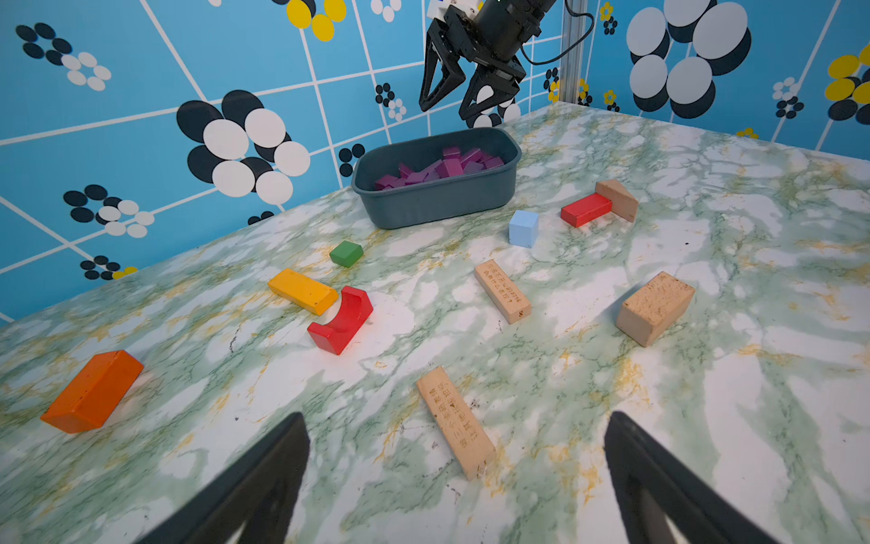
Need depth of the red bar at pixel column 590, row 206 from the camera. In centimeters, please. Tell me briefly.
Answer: About 39.7 centimeters.
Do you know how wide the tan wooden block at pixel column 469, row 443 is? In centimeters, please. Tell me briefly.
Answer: 2.4 centimeters wide.
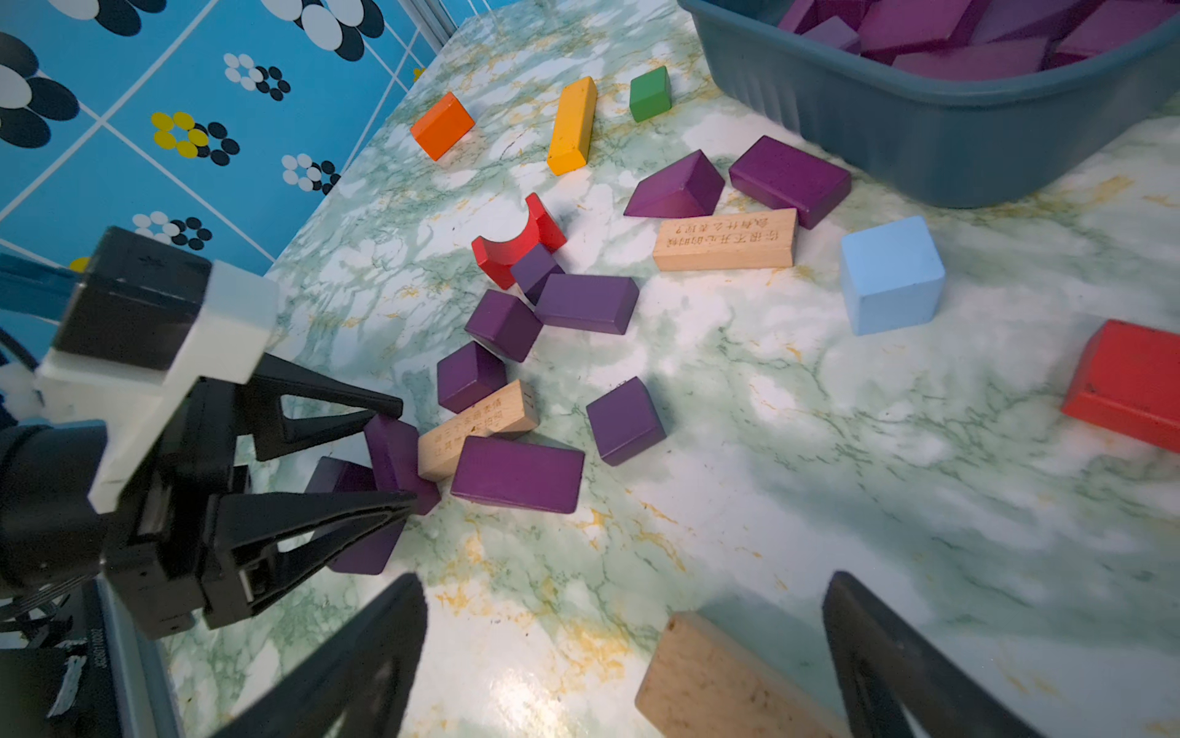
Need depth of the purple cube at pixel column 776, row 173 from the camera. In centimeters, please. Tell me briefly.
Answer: About 22.4 centimeters.
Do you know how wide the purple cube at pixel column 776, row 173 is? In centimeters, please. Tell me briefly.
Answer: 3.3 centimeters wide.
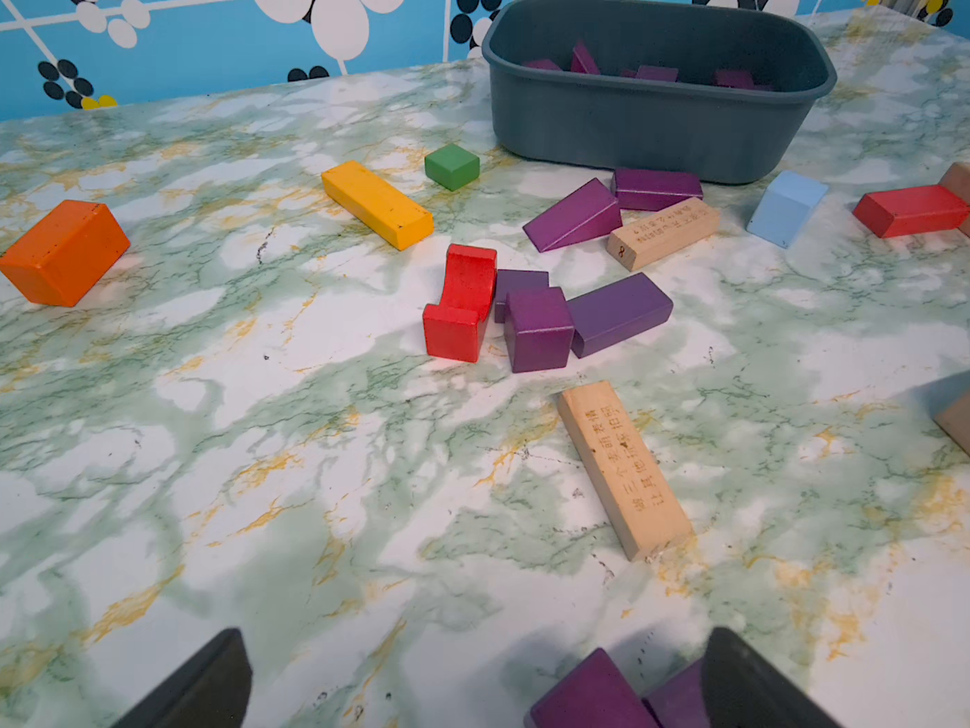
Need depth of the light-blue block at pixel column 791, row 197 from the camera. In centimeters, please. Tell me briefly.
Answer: About 29.3 centimeters.
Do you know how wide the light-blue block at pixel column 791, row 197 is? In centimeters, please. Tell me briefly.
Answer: 3.1 centimeters wide.
